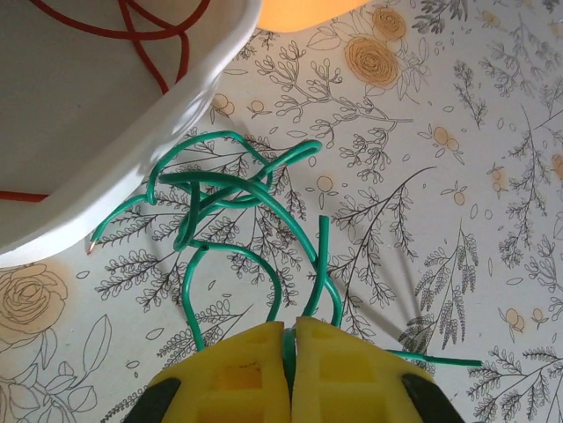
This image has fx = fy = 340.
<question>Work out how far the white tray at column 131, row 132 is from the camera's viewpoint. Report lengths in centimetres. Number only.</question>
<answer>9</answer>
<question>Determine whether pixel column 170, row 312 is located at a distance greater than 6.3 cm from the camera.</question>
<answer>Yes</answer>
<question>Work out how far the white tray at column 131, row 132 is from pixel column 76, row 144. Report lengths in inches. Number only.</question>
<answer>3</answer>
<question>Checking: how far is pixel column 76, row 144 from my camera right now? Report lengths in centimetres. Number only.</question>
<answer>15</answer>
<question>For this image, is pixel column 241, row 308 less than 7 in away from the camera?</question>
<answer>Yes</answer>
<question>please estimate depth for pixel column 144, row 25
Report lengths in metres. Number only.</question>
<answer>0.17</answer>
